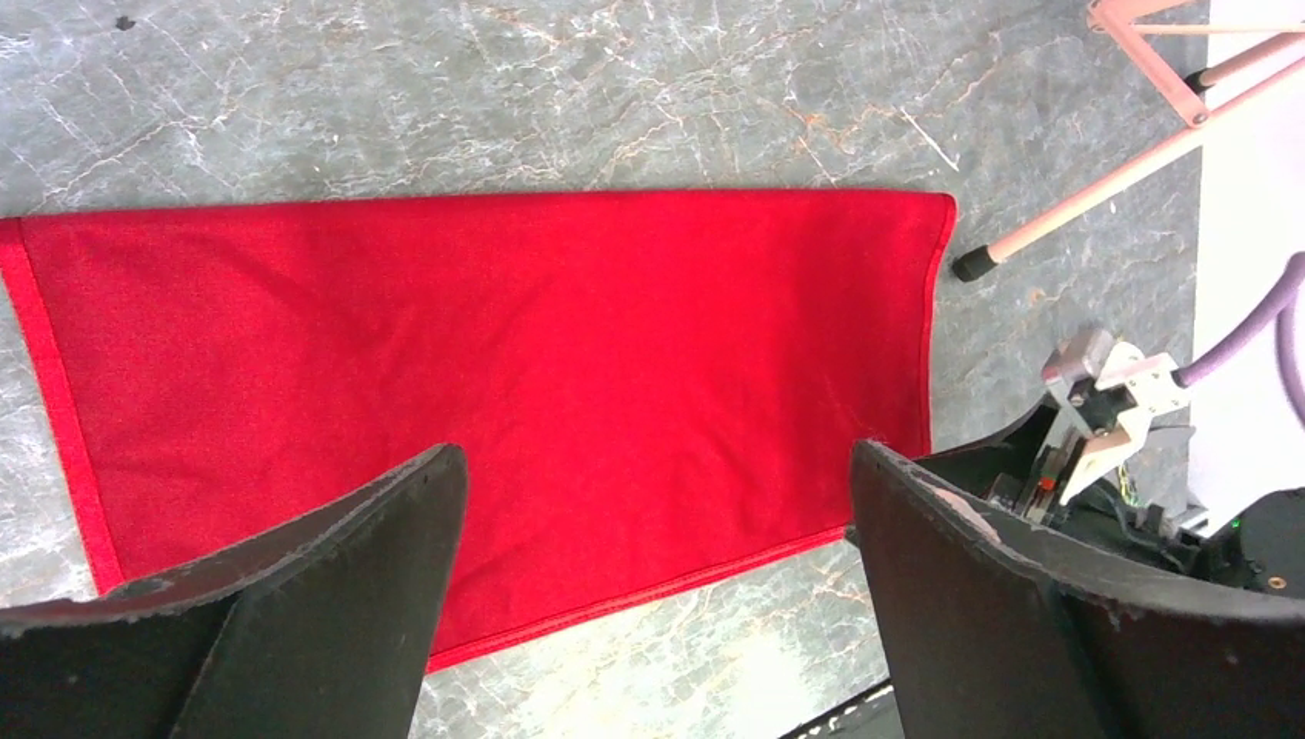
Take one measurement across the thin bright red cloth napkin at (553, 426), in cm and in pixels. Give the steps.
True span ≈ 47.9 cm
Edge pixels: (59, 449), (926, 410)
Span in pixels = √((926 - 59)² + (449 - 410)²) = 868 px
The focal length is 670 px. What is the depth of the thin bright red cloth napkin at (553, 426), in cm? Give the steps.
Depth = focal length · true span / span in pixels = 670 · 47.9 / 868 = 37.0 cm
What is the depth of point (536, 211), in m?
0.329
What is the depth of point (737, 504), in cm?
41.2
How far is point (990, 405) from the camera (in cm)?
51.9
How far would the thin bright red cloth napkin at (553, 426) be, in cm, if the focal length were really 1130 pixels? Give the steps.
Depth = focal length · true span / span in pixels = 1130 · 47.9 / 868 = 62.4 cm
